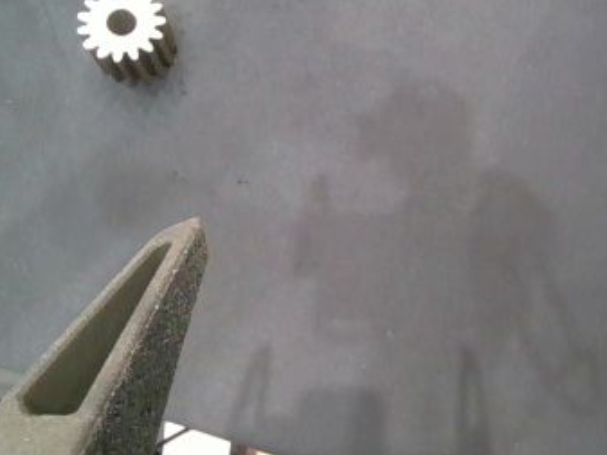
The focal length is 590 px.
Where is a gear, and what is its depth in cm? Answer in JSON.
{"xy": [126, 29], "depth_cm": 29.3}
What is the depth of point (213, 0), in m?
0.316
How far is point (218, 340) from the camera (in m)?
0.287
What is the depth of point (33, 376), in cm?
8.2
